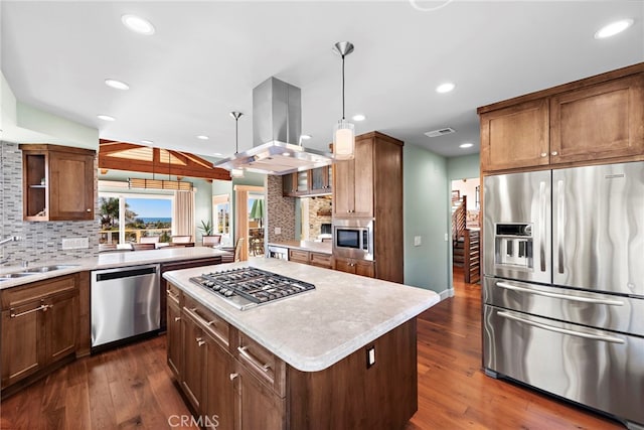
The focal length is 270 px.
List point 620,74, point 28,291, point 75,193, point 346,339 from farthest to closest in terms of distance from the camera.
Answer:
point 75,193 > point 28,291 > point 620,74 > point 346,339

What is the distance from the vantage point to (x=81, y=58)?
1.77 m

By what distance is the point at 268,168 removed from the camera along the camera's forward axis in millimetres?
2303

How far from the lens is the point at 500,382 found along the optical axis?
7.69ft

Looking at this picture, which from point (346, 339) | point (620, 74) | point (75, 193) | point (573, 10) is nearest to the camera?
point (346, 339)

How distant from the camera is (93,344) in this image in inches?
110

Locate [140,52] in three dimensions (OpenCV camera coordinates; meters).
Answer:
(-1.15, -1.02, 1.71)

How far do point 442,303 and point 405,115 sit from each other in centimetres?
313

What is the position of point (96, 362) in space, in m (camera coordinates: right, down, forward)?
(-2.23, 1.45, 2.68)

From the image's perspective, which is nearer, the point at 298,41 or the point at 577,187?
the point at 298,41

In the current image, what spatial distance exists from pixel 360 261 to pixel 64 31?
10.5ft

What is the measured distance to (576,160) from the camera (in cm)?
201

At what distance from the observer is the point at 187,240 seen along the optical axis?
23.4 ft

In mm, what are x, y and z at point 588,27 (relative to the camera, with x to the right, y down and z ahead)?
(1450, -1020, 1479)

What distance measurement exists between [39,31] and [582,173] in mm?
3554

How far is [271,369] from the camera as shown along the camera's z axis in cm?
115

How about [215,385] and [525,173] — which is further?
[525,173]

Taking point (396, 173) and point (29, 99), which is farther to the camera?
point (396, 173)

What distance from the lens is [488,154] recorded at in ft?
8.01

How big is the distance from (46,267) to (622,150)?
503cm

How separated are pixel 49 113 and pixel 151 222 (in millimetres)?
6159

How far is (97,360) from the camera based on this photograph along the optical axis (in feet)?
8.91

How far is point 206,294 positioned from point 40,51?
183 centimetres
